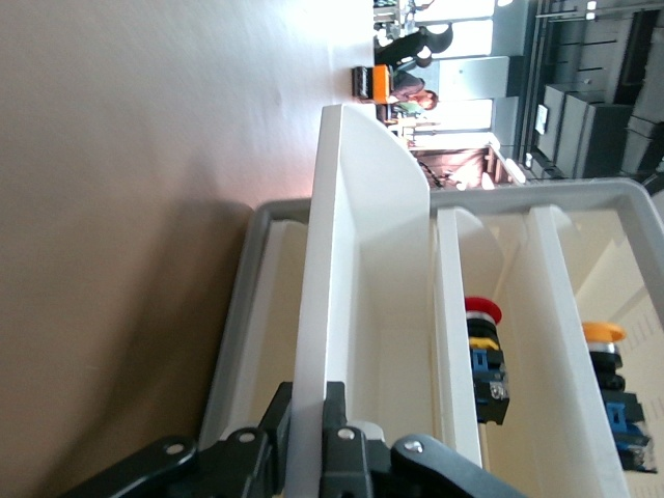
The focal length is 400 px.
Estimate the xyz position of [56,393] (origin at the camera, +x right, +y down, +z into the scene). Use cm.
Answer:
(-10.1, 5.1, 14.4)

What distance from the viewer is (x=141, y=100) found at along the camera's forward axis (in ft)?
0.630

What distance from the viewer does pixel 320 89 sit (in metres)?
0.585

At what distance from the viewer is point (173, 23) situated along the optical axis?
21.8cm

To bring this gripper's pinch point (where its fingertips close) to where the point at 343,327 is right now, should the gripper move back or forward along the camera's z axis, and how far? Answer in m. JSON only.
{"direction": "forward", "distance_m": 0.075}

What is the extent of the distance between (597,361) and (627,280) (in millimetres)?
81

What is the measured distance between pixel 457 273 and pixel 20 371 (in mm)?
232

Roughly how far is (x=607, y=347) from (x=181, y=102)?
0.286 meters

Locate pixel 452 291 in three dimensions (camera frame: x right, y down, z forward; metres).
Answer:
(0.077, 0.024, 0.261)

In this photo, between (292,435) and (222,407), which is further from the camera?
(222,407)

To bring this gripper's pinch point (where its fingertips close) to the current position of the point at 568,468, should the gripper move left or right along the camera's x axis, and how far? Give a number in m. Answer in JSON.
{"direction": "right", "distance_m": 0.134}

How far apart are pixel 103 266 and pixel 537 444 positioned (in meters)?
0.258

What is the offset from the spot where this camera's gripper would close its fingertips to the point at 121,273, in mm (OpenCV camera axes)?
(-85, -53, 14)

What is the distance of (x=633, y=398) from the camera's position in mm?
220

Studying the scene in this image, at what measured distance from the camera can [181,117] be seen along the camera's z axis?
0.739 feet

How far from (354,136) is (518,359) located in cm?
19.2

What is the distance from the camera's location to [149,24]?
0.198 meters

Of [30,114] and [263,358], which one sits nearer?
[30,114]

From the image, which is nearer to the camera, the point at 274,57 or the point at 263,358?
the point at 263,358

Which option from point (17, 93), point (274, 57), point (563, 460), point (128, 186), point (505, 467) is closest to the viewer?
point (17, 93)

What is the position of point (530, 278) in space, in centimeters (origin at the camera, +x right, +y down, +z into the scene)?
(13.8, 1.8, 28.2)

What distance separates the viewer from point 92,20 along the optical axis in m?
0.162

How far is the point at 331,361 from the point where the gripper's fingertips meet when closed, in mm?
42

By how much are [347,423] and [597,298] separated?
0.271 meters

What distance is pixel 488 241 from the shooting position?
31.1cm

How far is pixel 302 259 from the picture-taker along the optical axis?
1.045ft

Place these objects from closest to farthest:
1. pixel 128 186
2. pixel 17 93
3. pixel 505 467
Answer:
pixel 17 93 → pixel 128 186 → pixel 505 467
